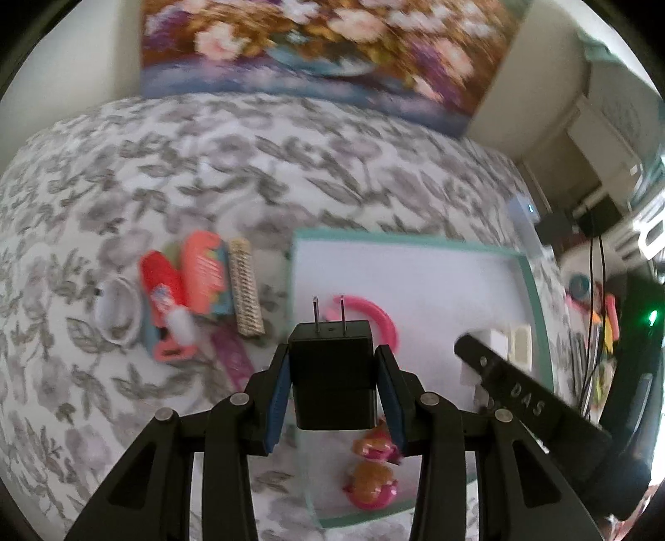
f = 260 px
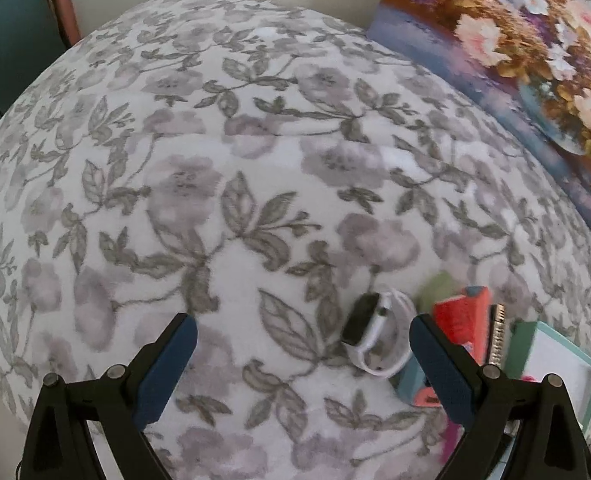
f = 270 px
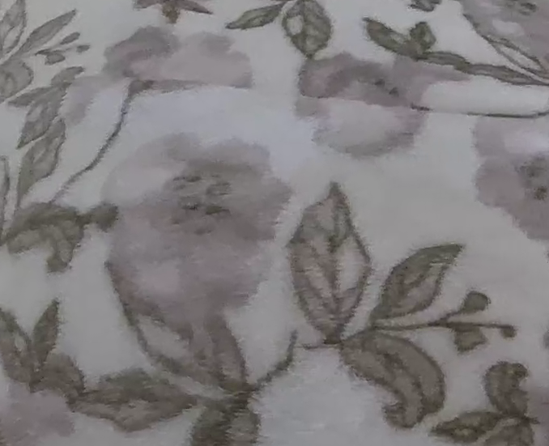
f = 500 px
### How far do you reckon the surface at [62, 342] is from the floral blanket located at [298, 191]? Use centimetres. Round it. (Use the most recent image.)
9 centimetres

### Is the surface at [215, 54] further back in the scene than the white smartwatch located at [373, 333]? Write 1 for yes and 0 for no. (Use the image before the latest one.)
1

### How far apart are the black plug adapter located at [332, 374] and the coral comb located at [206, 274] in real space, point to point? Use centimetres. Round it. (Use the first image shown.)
12 centimetres

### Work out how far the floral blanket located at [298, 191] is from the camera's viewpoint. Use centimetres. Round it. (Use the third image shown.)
17 centimetres

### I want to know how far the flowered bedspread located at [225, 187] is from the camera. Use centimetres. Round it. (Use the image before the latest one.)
20 centimetres

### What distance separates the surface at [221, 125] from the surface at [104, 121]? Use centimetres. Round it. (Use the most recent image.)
5 centimetres

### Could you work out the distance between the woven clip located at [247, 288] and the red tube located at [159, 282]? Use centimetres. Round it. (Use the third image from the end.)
7 centimetres

